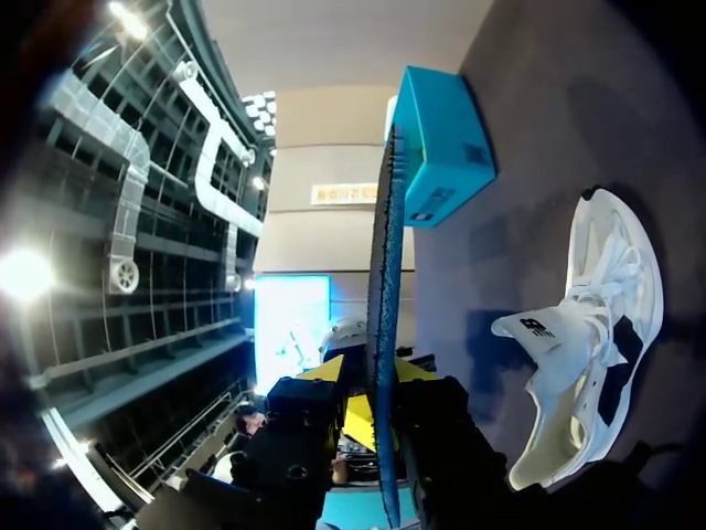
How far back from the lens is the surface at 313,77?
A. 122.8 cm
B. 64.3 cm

A. 122.8 cm

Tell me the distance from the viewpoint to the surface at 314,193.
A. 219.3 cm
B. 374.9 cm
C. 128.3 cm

A. 219.3 cm

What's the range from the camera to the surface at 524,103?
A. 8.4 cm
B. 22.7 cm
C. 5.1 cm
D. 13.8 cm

B. 22.7 cm

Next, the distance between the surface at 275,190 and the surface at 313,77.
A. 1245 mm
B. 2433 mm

A. 1245 mm

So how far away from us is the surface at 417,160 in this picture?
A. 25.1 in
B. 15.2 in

A. 25.1 in

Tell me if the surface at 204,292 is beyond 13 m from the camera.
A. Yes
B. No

B. No

